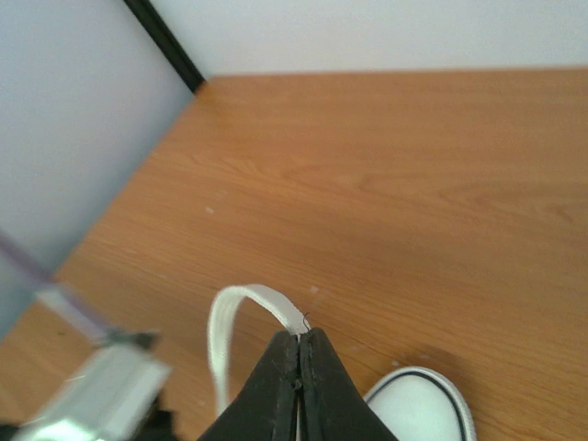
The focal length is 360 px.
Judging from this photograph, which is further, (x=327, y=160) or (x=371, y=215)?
(x=327, y=160)

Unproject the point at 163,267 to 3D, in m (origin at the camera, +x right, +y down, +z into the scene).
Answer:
(-0.172, 0.063, 0.474)

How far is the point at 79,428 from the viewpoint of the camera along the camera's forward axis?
0.397 ft

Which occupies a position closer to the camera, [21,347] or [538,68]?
[538,68]

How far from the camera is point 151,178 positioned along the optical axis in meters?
0.60

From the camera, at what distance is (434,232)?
13.97 inches

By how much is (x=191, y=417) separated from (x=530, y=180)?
1.316ft

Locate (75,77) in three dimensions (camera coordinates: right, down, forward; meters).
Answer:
(-0.355, -0.231, 0.578)

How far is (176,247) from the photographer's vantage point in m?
0.48

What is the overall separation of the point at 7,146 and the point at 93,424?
56.6cm

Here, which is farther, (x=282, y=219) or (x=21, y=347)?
(x=21, y=347)

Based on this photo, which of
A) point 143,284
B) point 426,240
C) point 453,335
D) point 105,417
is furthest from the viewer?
point 143,284

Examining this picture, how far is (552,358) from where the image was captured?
0.26 metres

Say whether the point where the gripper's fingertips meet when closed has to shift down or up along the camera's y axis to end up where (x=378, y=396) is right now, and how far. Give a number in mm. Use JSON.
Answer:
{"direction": "down", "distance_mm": 96}

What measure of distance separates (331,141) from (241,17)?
0.26 m

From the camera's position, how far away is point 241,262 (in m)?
0.43

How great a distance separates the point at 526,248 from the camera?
313mm

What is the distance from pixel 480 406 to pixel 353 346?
0.11m

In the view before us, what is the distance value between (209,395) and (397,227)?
253 mm

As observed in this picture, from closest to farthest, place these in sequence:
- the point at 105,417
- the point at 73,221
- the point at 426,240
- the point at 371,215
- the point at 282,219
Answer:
the point at 105,417
the point at 426,240
the point at 371,215
the point at 282,219
the point at 73,221

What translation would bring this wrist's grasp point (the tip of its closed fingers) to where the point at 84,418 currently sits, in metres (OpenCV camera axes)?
(-0.072, 0.034, 0.025)

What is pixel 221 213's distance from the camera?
1.600 ft

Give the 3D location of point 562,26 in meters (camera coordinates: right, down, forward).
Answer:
(0.279, -0.202, 0.371)

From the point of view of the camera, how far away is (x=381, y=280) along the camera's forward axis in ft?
1.14

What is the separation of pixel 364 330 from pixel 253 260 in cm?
15.6

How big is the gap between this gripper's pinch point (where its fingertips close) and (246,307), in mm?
307

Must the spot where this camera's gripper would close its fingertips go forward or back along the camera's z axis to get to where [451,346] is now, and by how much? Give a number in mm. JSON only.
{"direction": "forward", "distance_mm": 199}
